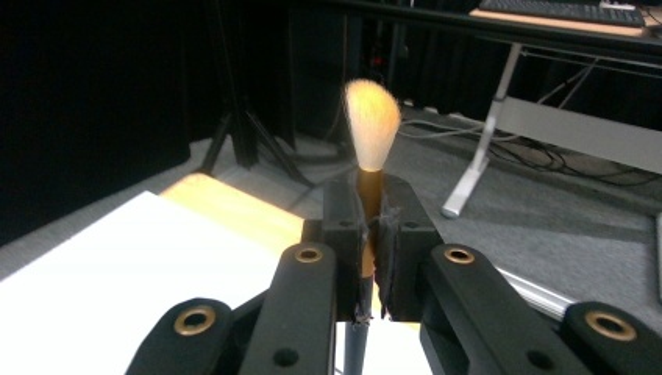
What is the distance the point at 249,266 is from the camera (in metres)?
0.442

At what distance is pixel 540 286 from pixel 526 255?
138 mm

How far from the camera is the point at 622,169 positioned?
1.696 m

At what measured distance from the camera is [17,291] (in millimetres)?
405

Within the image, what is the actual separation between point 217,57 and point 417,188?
3.338ft

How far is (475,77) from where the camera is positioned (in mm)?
1887

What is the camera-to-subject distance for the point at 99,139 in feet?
3.593

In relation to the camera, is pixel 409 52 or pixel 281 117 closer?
pixel 281 117

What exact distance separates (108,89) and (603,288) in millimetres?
1776

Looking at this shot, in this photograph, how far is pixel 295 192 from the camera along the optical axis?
152.3cm

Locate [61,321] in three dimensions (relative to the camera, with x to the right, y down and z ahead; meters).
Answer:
(-0.302, 0.150, 0.378)

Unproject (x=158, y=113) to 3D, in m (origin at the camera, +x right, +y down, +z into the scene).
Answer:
(-0.626, -0.269, 1.231)

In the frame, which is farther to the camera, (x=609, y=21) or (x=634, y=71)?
(x=634, y=71)

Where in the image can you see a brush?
(370, 147)

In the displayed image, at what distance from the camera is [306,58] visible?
1334 millimetres

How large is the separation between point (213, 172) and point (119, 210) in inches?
44.41

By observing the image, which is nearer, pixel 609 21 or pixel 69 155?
pixel 609 21

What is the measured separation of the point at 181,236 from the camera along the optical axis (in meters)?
0.479
